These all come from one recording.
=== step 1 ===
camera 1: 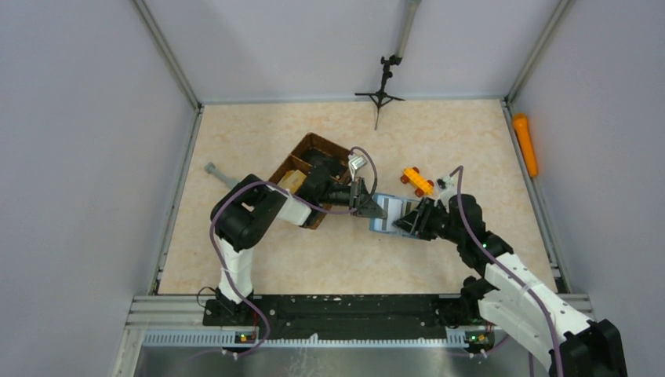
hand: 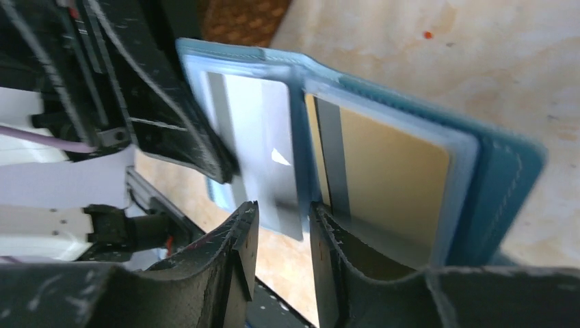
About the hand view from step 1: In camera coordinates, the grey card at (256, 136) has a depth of 0.135m.
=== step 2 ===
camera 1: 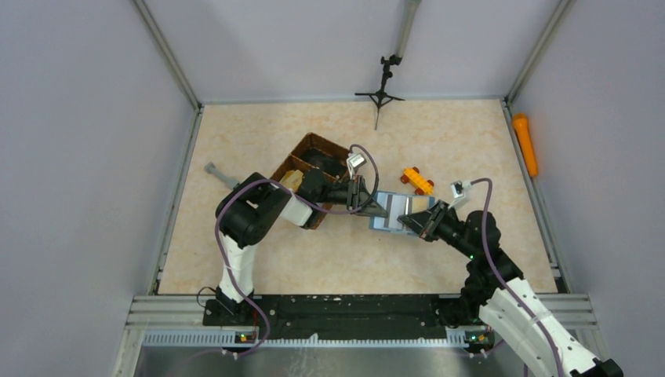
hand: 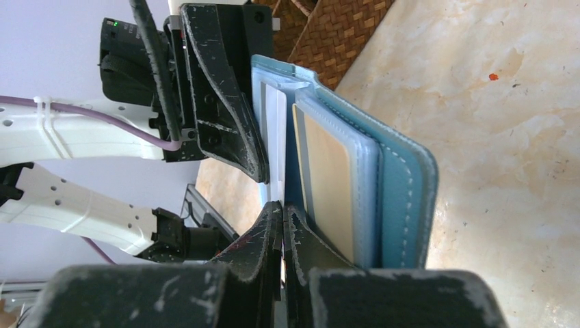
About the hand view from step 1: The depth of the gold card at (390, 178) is 0.101m.
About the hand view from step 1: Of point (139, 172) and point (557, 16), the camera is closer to point (557, 16).
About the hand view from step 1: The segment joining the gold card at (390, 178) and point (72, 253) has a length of 0.475m.
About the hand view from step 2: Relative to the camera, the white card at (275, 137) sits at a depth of 0.143m.
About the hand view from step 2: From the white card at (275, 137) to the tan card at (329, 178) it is 0.054m.
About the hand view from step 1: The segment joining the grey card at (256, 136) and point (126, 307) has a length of 0.104m.
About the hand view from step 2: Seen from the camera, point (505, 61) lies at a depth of 0.214m.
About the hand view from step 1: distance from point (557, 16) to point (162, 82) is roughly 0.209m
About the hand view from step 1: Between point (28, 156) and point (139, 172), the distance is 0.466m.
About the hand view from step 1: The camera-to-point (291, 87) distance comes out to 0.112m.
